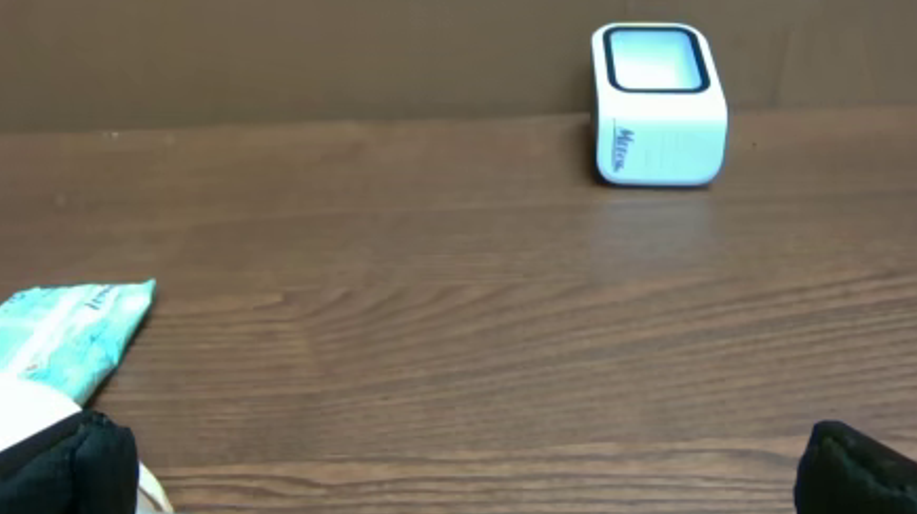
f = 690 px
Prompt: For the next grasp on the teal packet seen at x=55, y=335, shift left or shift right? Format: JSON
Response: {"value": "left"}

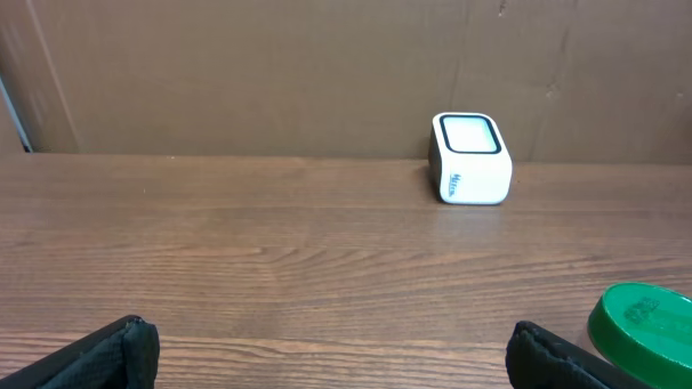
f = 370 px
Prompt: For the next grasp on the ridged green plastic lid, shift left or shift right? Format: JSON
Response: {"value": "right"}

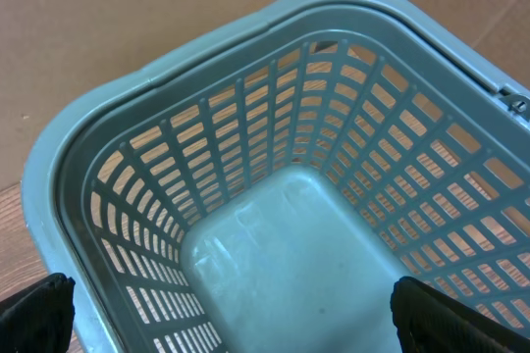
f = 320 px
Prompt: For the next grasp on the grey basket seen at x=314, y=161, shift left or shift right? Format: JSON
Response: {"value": "right"}

